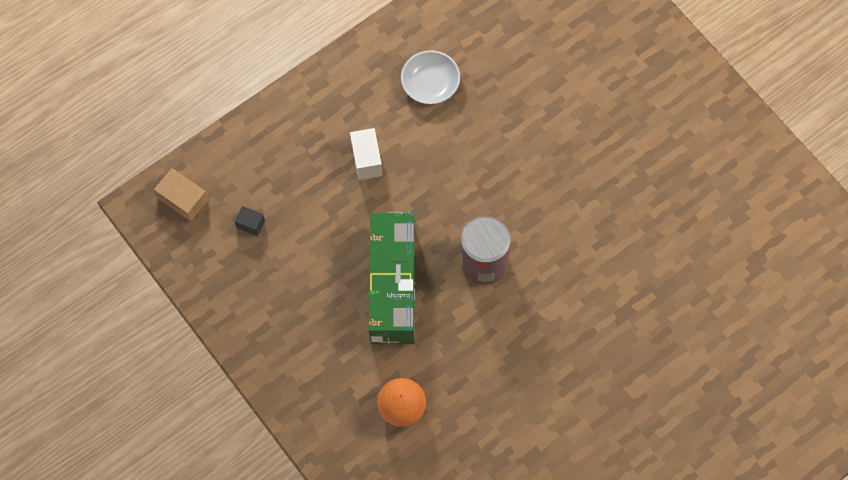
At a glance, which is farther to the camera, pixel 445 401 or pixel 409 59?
pixel 409 59

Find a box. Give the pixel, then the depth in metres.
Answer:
(392, 278), 2.741 metres

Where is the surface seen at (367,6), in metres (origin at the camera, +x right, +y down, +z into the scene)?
(-0.123, -0.509, 3.939)

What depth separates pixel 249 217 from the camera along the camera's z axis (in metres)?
2.821

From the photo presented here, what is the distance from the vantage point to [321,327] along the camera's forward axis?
9.143ft

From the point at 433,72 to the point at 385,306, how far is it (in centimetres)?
43.2

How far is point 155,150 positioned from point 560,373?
138.1 centimetres

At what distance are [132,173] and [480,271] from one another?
1.284 m

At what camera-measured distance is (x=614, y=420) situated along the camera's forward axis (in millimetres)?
2727

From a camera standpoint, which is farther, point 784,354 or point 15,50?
point 15,50

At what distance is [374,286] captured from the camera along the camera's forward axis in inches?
107.75

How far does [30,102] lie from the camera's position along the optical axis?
3871 millimetres

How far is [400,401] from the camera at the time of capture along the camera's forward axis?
2.674m

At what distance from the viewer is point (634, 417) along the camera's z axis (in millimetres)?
2728

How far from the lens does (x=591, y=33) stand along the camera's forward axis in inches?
116.43

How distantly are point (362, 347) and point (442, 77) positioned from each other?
472 mm

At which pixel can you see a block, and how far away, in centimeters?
(249, 221), 281.9 centimeters

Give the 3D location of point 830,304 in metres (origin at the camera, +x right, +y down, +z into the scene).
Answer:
(0.627, 0.099, 2.786)

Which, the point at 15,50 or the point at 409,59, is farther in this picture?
the point at 15,50
